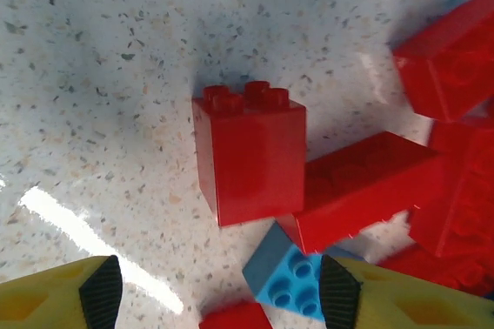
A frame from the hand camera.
- Which side of the long red lego seen at <444, 64> is the midpoint between the light blue two-by-four lego seen at <282, 276> and the long red lego seen at <444, 64>, right or left?
- Left.
- Which direction of camera yaw, right or left, would take the long red lego seen at <444, 64> farther from the middle of the image?
- Left.
